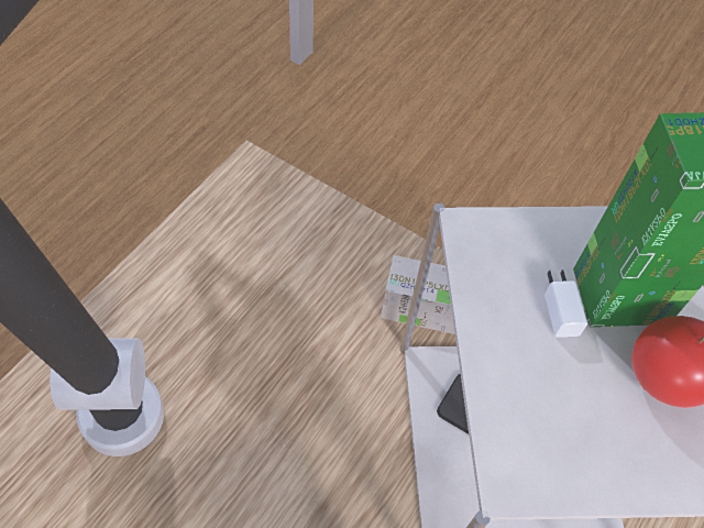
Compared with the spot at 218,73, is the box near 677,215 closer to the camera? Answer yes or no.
yes
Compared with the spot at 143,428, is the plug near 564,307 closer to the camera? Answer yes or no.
yes
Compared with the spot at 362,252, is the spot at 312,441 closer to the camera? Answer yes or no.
yes
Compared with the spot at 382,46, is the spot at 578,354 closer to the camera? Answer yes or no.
yes
